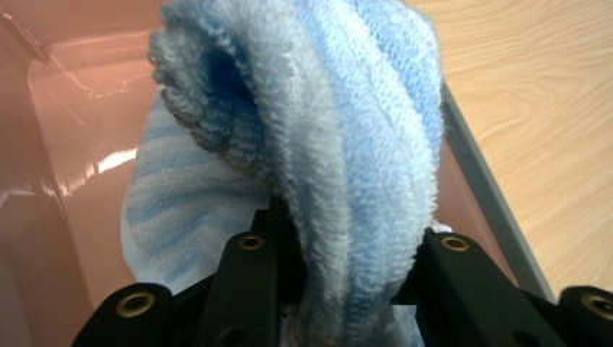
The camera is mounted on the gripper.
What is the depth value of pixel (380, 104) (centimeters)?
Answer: 6.9 centimeters
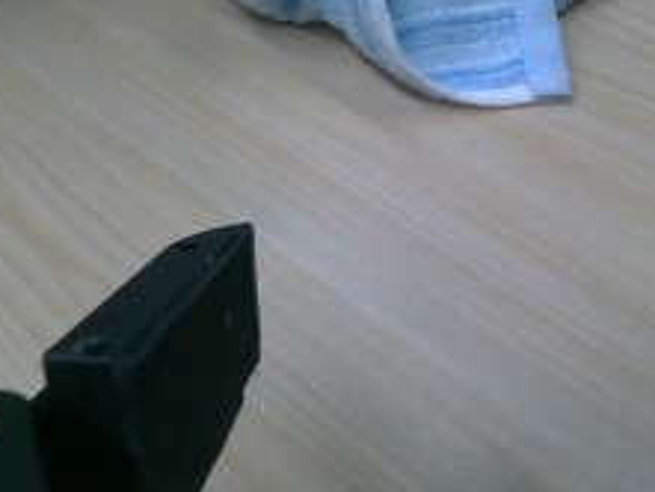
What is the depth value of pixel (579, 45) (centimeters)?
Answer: 21.7 centimeters
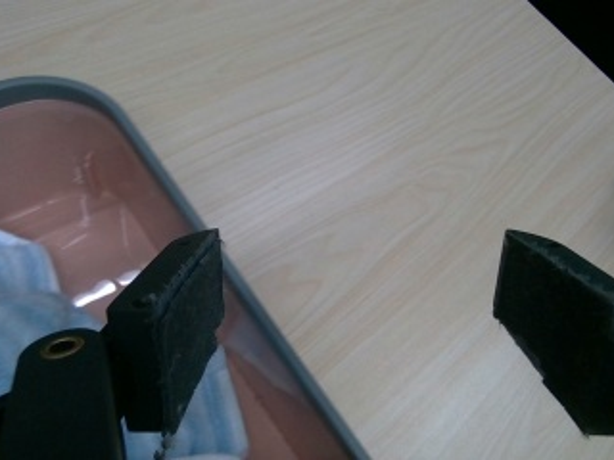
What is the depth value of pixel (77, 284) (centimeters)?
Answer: 24.6 centimeters
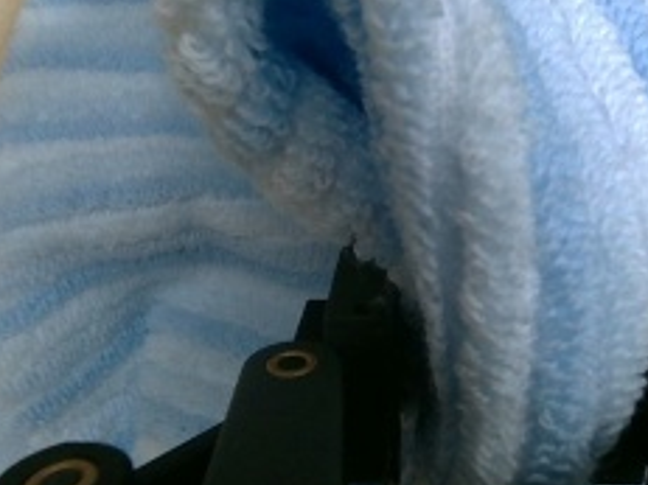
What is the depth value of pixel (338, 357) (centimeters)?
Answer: 7.3 centimeters
